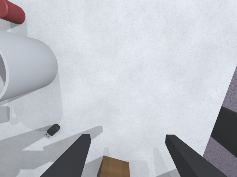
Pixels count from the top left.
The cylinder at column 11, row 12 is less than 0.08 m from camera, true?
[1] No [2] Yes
1
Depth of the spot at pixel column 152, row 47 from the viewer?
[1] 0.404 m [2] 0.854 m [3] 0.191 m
3
